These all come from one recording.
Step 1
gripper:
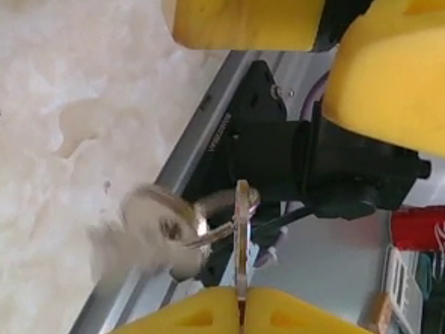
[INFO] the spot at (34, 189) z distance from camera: 12 inches
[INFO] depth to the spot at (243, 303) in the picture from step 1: 3 inches
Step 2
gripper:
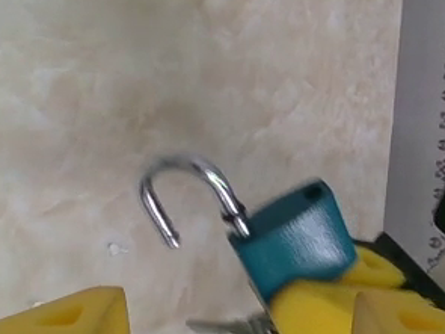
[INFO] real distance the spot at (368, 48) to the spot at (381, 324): 22 inches
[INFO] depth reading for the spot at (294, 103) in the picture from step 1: 24 inches
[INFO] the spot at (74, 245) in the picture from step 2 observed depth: 12 inches
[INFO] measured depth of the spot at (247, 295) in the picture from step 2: 18 inches
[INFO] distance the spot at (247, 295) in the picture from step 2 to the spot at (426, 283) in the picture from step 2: 9 inches
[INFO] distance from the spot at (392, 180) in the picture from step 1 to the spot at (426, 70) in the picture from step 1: 12 inches
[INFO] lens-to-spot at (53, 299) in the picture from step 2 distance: 12 inches
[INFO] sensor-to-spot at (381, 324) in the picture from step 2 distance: 3 inches
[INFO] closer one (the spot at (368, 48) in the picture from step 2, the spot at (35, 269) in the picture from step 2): The spot at (35, 269) in the picture from step 2
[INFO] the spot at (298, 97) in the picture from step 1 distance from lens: 24 inches
